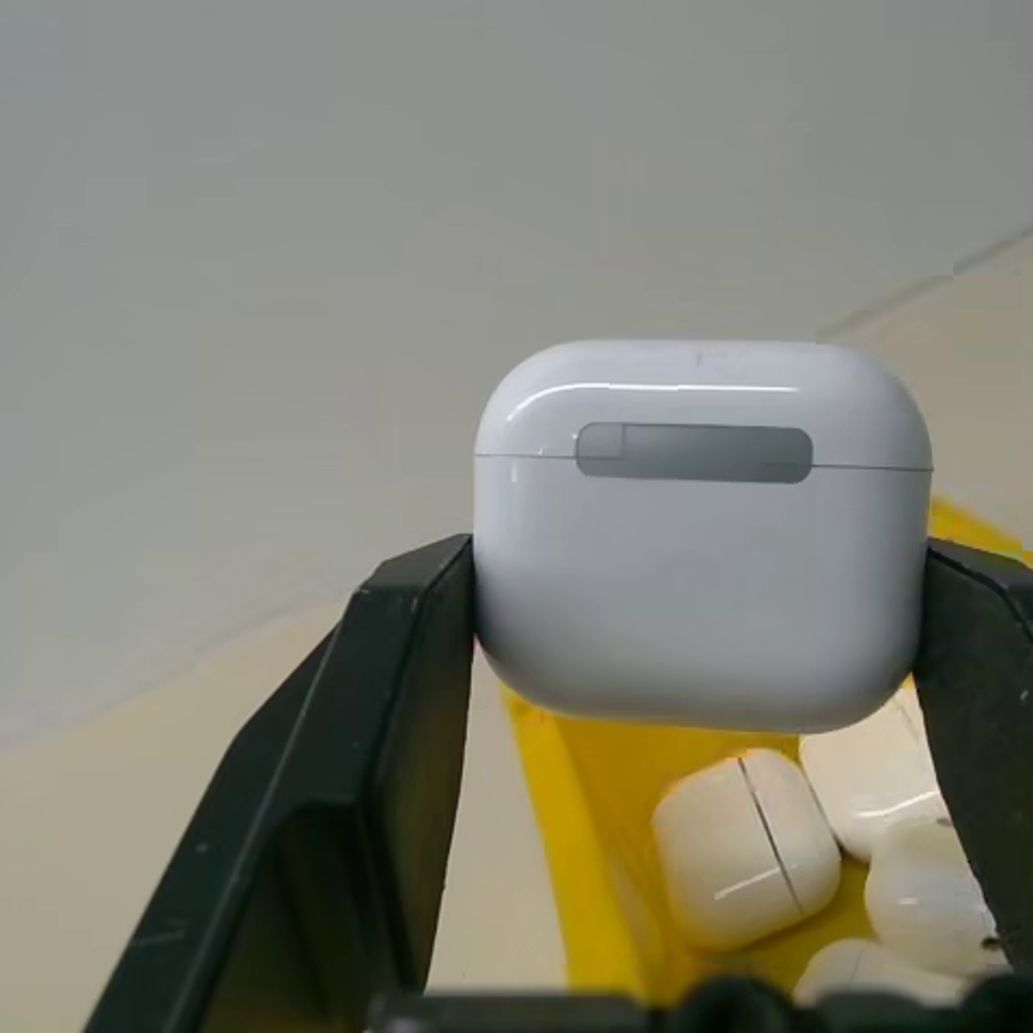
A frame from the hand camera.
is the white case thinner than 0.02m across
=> no
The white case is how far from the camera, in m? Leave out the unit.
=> 0.087
